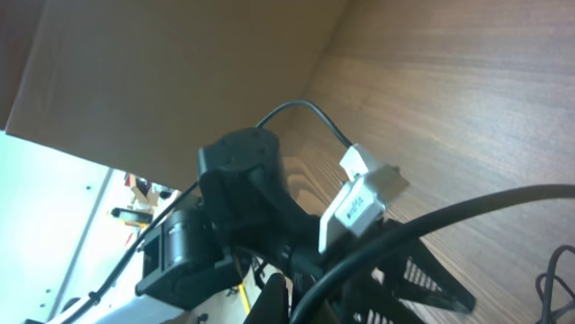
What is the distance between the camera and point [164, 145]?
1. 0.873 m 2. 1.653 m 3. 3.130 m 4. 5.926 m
1
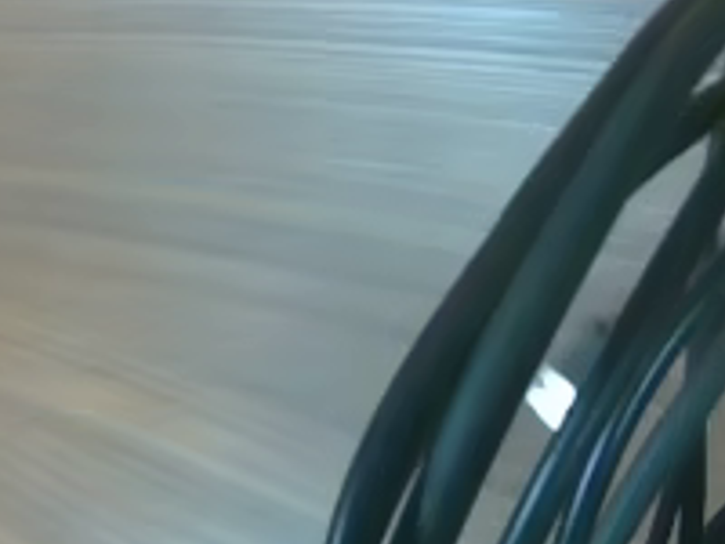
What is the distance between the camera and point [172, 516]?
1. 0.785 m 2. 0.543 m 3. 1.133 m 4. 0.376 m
4
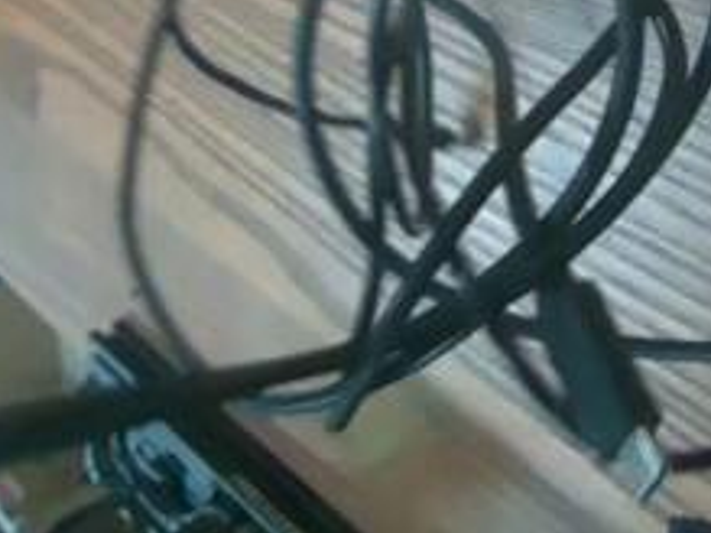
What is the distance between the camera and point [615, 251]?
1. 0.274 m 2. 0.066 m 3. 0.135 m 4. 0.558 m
1
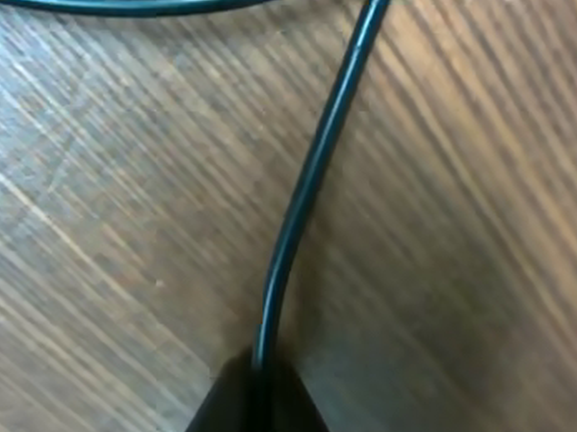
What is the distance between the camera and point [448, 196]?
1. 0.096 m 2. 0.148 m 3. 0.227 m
1
